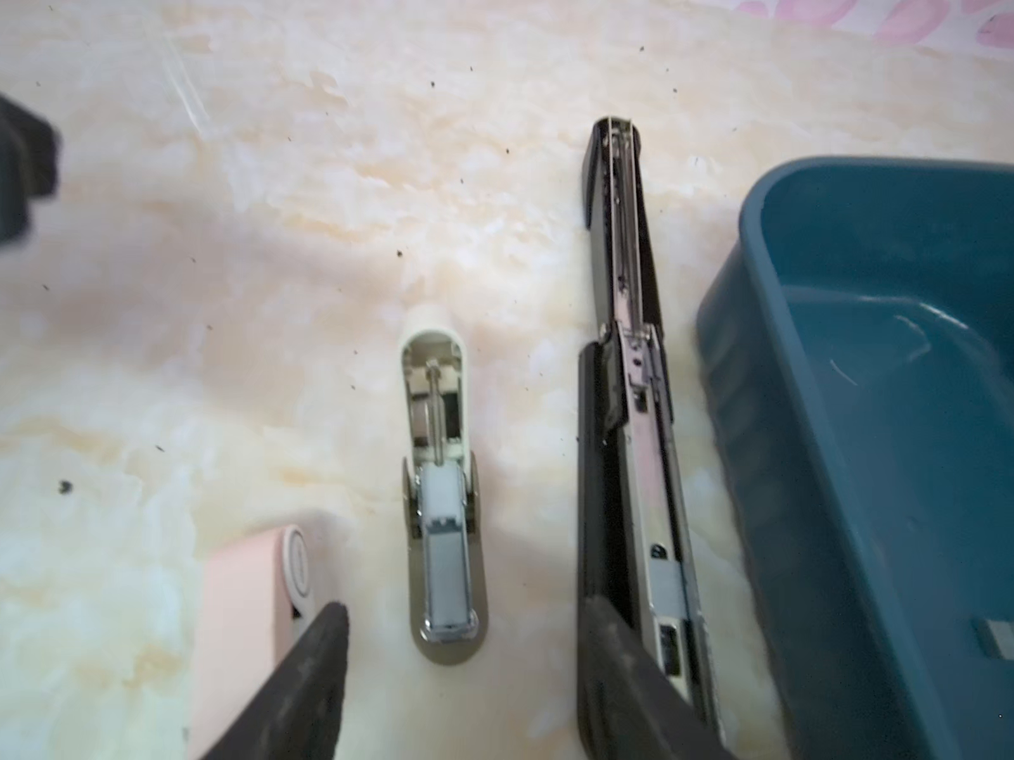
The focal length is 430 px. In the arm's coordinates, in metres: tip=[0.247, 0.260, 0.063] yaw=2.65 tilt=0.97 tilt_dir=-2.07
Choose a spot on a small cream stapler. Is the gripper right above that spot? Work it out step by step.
Small cream stapler: at (442, 461)
Where the gripper would land: (457, 626)
Offset right in the picture ≈ -0.006 m
Offset up in the picture ≈ 0.049 m
Picture right, in the arm's axes = (cos(yaw), sin(yaw)) = (cos(2.65), sin(2.65)) = (-0.882, 0.472)
Picture up, in the arm's axes = (-sin(yaw), cos(yaw)) = (-0.472, -0.882)
Move = offset right × picture right + offset up × picture up = -0.006 × (-0.882, 0.472) + 0.049 × (-0.472, -0.882) = (-0.018, -0.046) m
Target = tip + move = (0.247, 0.260) + (-0.018, -0.046) = (0.229, 0.214) m
Length of the move = √((-0.018)² + (-0.046)²) = 0.049 m
Lined up (within 0.02 m)? 0.049 ≥ 0.02, so no
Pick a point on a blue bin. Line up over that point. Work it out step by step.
Blue bin: at (733, 368)
Where the gripper would land: (457, 626)
Offset right in the picture ≈ 0.107 m
Offset up in the picture ≈ 0.082 m
Picture right, in the arm's axes = (cos(yaw), sin(yaw)) = (cos(2.65), sin(2.65)) = (-0.882, 0.472)
Picture up, in the arm's axes = (-sin(yaw), cos(yaw)) = (-0.472, -0.882)
Move = offset right × picture right + offset up × picture up = 0.107 × (-0.882, 0.472) + 0.082 × (-0.472, -0.882) = (-0.133, -0.022) m
Target = tip + move = (0.247, 0.260) + (-0.133, -0.022) = (0.114, 0.238) m
Length of the move = √((-0.133)² + (-0.022)²) = 0.135 m
Lined up to begin with (within 0.02 m)? 0.135 ≥ 0.02, so no
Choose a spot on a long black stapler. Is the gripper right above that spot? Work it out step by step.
Long black stapler: at (625, 342)
Where the gripper would land: (457, 626)
Offset right in the picture ≈ 0.069 m
Offset up in the picture ≈ 0.096 m
Picture right, in the arm's axes = (cos(yaw), sin(yaw)) = (cos(2.65), sin(2.65)) = (-0.882, 0.472)
Picture up, in the arm's axes = (-sin(yaw), cos(yaw)) = (-0.472, -0.882)
Move = offset right × picture right + offset up × picture up = 0.069 × (-0.882, 0.472) + 0.096 × (-0.472, -0.882) = (-0.106, -0.052) m
Target = tip + move = (0.247, 0.260) + (-0.106, -0.052) = (0.141, 0.208) m
Length of the move = √((-0.106)² + (-0.052)²) = 0.118 m
Lined up (within 0.02 m)? 0.118 ≥ 0.02, so no
